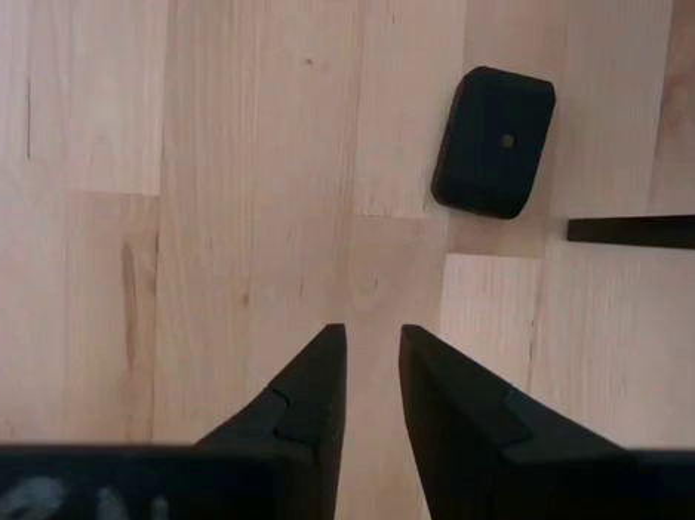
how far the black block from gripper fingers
135 mm

